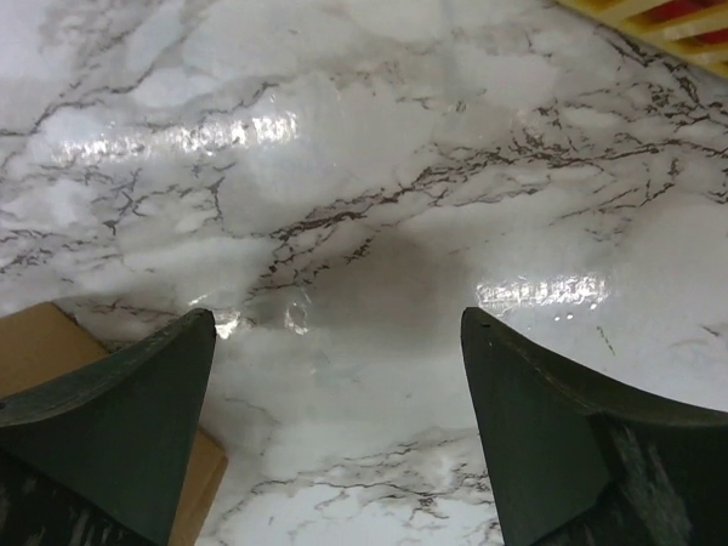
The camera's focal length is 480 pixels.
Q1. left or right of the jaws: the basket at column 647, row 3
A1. Compared with the jaws, the basket at column 647, row 3 is off to the right.

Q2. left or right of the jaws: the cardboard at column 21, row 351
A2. Compared with the jaws, the cardboard at column 21, row 351 is off to the left.

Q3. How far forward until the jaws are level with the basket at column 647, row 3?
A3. Measured along the approach axis, the fingertips are short of the basket at column 647, row 3 by 3.3cm.

